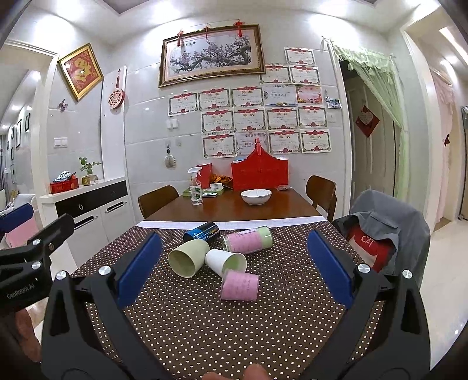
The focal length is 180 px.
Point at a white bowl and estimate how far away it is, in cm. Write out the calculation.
Position in the image: (257, 197)
Endpoints: (242, 198), (270, 196)
Size in pixels = √((270 − 242)² + (198 − 196)²) = 28 px
Real size ≈ 14.7 cm
Distance = focal length × real size ÷ size in pixels = 180 × 14.7 ÷ 28 = 94.5 cm
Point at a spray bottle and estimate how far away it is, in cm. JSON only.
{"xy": [195, 185], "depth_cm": 104.6}
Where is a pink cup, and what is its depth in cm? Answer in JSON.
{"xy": [237, 286], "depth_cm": 29.6}
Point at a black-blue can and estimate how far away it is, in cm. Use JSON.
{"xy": [208, 232], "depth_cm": 54.4}
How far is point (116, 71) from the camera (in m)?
1.402
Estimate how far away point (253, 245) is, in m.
0.469
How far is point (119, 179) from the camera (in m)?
1.490
